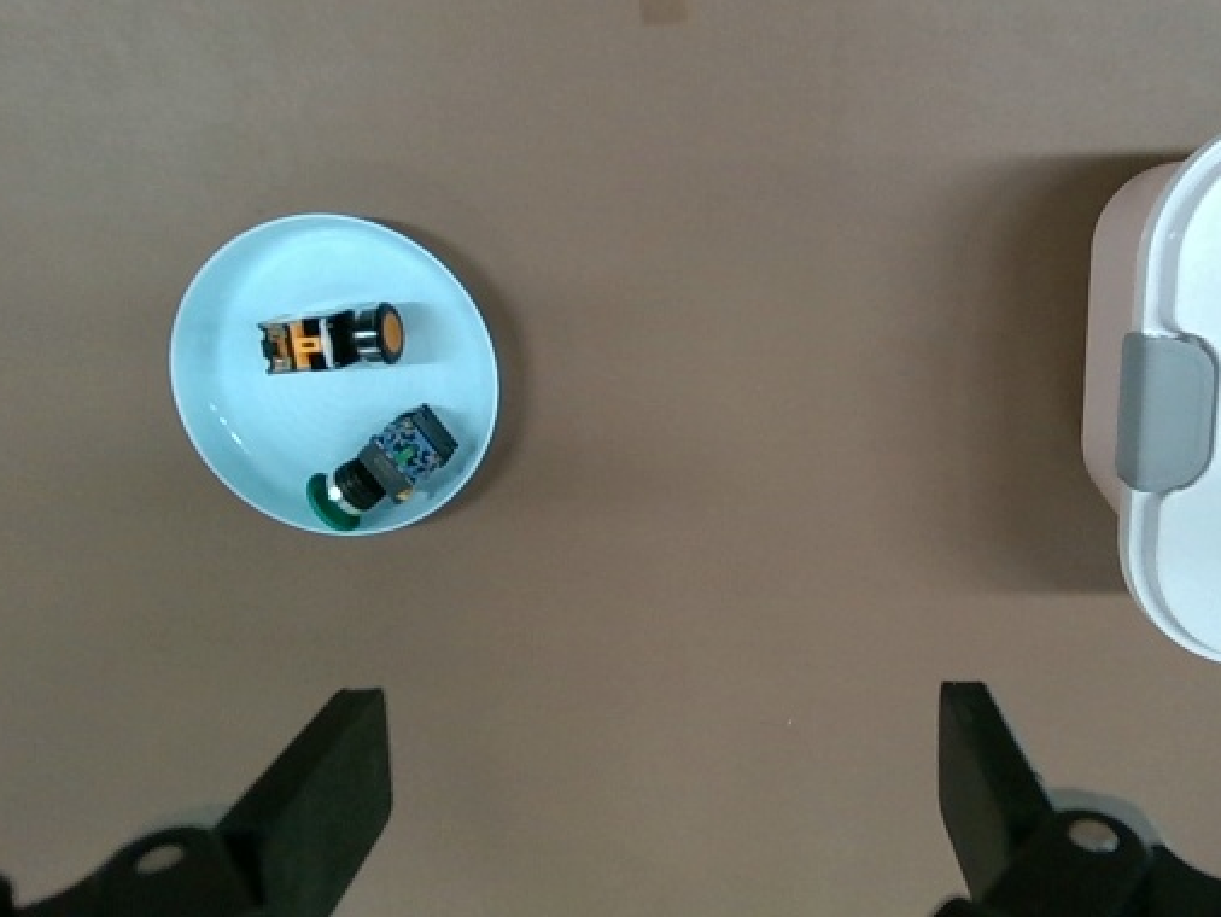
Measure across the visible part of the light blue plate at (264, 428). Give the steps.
Actual span ≈ 18.5 cm
Edges: (172, 375), (498, 375)
Apparent span = 498 − 172 = 326 px
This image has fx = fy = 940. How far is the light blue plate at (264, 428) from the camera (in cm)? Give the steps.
Depth = focal length × actual span ÷ apparent span = 940 × 18.5 ÷ 326 = 53.3 cm
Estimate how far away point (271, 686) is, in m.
0.584
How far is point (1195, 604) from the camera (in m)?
0.389
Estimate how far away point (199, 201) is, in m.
0.522
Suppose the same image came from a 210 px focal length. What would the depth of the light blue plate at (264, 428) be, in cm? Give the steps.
Depth = focal length × actual span ÷ apparent span = 210 × 18.5 ÷ 326 = 11.9 cm
